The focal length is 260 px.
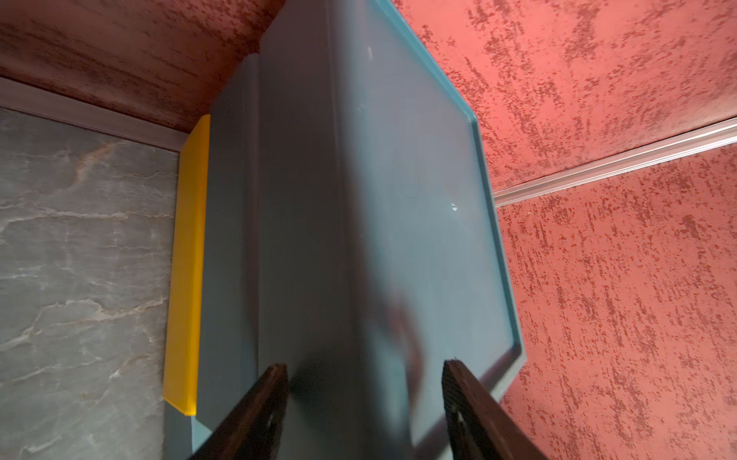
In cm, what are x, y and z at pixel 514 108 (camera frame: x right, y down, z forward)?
(18.6, -14.0, 32.2)

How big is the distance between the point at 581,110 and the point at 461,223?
321 millimetres

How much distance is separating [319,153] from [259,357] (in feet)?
0.292

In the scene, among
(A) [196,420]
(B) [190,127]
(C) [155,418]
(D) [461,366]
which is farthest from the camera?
(B) [190,127]

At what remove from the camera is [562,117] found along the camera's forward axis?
356 millimetres

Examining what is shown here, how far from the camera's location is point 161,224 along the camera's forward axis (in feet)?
0.756

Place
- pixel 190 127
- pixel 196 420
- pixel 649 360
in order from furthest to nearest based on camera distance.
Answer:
pixel 649 360 > pixel 190 127 > pixel 196 420

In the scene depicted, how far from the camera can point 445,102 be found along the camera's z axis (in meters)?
0.192

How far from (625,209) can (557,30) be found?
520 mm

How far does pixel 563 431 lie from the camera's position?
0.583m

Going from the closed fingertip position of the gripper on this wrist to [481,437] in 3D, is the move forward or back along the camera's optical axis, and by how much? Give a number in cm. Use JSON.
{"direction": "back", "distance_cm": 3.1}

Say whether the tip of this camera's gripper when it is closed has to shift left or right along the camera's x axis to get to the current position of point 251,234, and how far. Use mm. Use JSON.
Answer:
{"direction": "left", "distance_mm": 60}

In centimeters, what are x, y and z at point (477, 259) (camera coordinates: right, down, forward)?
(7.7, 2.0, 17.8)

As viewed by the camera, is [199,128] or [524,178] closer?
[199,128]

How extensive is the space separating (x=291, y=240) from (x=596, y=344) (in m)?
0.732

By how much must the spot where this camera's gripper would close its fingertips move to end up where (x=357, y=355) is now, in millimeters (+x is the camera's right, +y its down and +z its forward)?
(-3, -13, -14)

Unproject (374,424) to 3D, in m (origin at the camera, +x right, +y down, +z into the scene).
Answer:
(0.003, 0.054, 0.076)

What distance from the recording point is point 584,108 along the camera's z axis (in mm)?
343

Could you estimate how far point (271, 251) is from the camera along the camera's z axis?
120 millimetres

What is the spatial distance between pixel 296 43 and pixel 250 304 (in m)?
0.120

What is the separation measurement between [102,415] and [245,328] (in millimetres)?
156

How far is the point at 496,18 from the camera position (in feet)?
0.651

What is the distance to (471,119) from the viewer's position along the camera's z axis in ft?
0.782

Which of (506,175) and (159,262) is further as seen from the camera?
(506,175)

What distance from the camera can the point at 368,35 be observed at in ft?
0.371

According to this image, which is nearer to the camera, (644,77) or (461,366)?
(461,366)

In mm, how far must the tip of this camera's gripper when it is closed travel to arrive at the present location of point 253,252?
79
